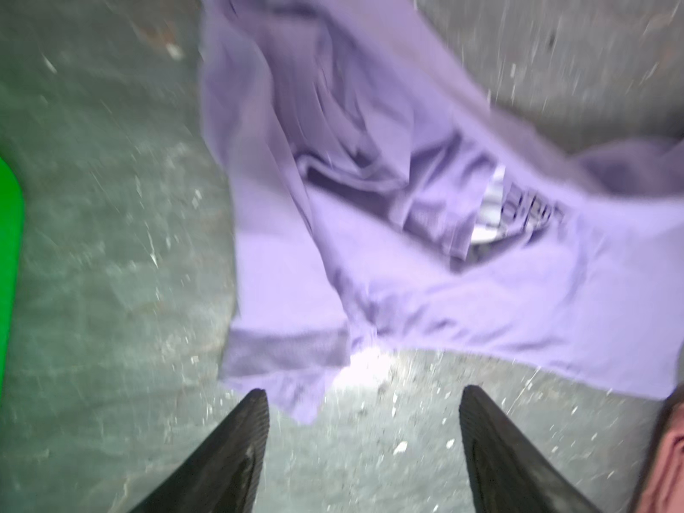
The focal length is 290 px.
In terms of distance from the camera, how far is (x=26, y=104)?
0.16 metres

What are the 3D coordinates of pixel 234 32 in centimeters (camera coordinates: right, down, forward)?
(-6.0, -12.0, 16.5)

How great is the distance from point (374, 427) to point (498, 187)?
21.5 cm

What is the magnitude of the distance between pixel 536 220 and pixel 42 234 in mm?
338

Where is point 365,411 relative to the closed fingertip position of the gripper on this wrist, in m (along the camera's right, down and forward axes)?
(0.013, 0.074, 0.149)

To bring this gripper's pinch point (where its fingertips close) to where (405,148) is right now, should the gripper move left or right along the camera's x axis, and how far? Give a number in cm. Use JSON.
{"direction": "right", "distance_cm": 3.7}

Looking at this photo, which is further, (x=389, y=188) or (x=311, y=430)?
(x=311, y=430)

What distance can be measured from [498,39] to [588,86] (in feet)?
0.30

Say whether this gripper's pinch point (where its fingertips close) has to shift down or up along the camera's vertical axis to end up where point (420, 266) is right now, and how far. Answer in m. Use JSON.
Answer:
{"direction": "up", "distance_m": 0.040}

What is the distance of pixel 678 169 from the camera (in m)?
0.24

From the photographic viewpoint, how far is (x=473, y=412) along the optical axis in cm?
8.4

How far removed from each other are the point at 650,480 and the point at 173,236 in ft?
1.96

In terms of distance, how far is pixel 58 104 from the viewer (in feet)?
0.53

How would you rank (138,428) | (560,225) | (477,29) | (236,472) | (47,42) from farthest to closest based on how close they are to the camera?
1. (560,225)
2. (138,428)
3. (477,29)
4. (47,42)
5. (236,472)

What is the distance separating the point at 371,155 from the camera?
0.19 metres

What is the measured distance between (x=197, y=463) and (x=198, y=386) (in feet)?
0.54

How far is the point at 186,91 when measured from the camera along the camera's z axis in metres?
0.17

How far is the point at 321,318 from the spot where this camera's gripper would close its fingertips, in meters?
0.12

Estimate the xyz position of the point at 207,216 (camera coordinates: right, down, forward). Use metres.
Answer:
(-0.083, -0.024, 0.186)

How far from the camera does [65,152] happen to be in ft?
0.55

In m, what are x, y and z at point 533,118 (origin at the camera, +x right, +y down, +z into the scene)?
(0.151, -0.102, 0.210)

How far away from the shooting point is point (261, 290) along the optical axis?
202 millimetres

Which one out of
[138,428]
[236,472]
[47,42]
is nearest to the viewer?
[236,472]

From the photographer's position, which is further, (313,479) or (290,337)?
(313,479)

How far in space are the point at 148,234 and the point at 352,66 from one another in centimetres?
15.8

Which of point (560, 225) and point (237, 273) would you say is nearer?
point (237, 273)

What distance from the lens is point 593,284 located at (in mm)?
263
